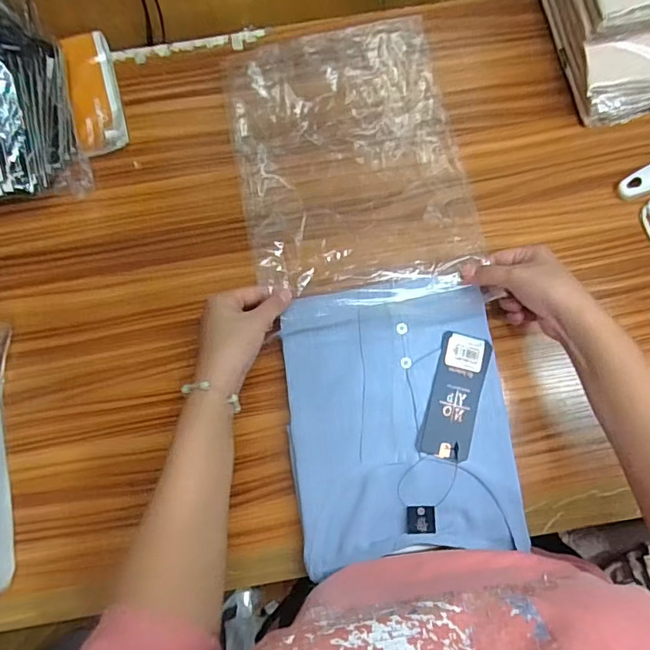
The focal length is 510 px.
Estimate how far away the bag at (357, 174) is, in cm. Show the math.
Endpoints: (349, 26), (403, 298)
Actual size ~ 28.3 cm
Size in pixels = sqrt((403 - 349)**2 + (298 - 26)**2) = 277 px
Distance from the camera = focal length * actual size / size in pixels = 510 * 28.3 / 277 = 52.1 cm
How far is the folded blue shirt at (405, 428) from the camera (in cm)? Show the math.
Endpoints: (381, 284), (420, 547)
Actual size ~ 25.1 cm
Size in pixels = sqrt((420 - 381)**2 + (547 - 284)**2) = 266 px
Distance from the camera = focal length * actual size / size in pixels = 510 * 25.1 / 266 = 48.1 cm
